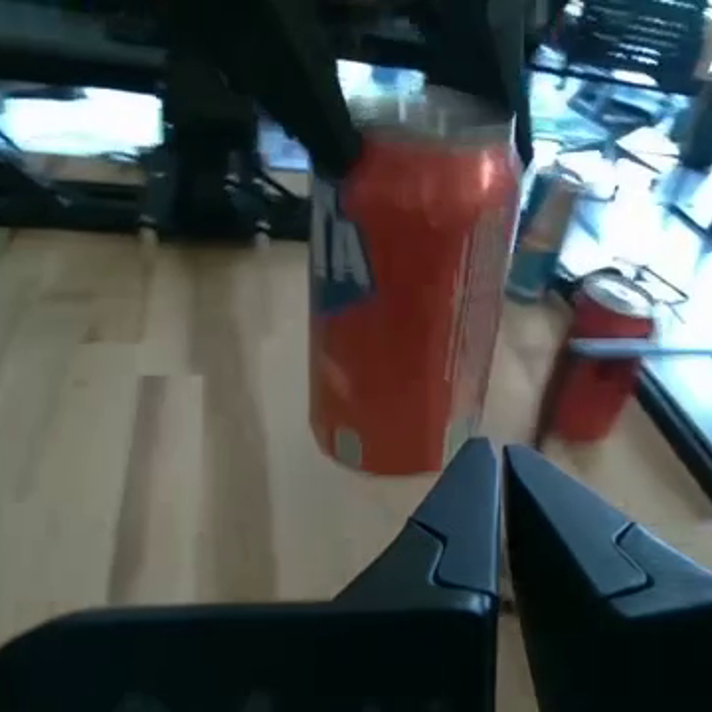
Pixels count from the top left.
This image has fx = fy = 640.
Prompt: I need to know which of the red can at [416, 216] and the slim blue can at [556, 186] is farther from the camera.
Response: slim blue can

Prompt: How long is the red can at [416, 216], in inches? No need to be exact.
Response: 5

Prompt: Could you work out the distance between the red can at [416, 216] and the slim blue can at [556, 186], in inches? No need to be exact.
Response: 18

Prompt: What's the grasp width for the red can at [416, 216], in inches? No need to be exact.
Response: 2

